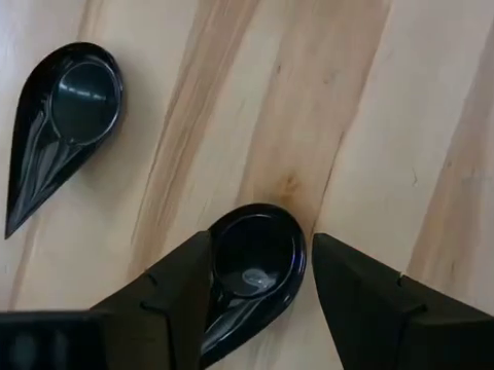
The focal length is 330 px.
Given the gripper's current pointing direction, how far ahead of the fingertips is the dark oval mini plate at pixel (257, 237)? About 3.7 centimetres.
